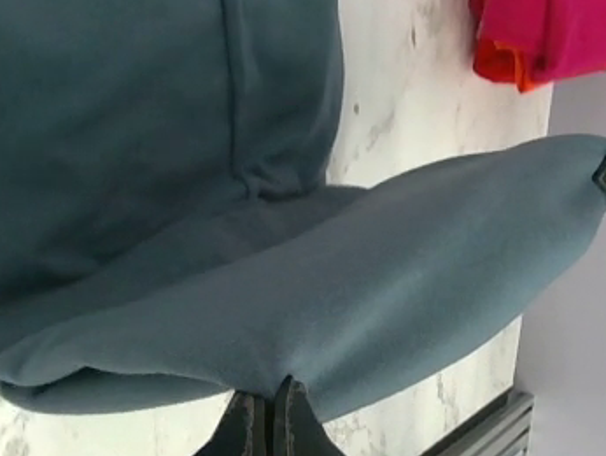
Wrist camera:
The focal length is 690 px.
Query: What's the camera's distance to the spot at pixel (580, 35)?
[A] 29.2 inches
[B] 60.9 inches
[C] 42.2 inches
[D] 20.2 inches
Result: D
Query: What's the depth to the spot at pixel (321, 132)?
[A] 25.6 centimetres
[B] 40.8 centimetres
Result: B
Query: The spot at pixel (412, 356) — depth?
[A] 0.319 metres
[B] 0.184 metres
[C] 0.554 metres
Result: B
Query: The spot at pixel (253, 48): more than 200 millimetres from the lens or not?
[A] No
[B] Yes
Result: B
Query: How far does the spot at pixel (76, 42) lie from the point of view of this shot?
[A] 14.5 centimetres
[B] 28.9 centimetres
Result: B
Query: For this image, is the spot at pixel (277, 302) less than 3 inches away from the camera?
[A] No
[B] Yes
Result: A
